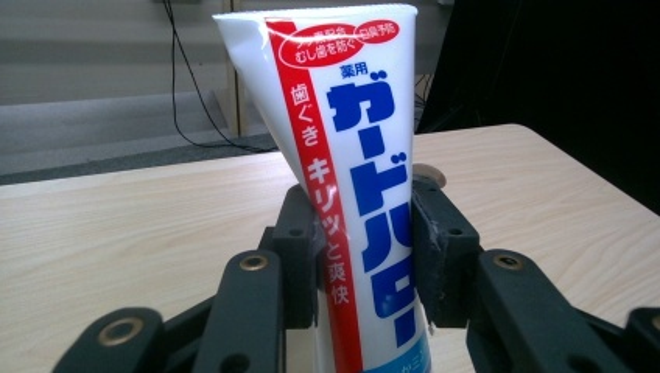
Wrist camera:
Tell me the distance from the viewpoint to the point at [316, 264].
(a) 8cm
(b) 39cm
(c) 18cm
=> a
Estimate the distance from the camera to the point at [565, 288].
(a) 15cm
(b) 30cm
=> b
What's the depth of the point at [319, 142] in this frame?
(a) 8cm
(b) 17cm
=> a
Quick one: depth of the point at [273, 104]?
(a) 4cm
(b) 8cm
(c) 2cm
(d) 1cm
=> b
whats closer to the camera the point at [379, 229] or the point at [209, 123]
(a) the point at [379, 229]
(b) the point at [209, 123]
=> a
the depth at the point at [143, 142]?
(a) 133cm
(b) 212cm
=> a
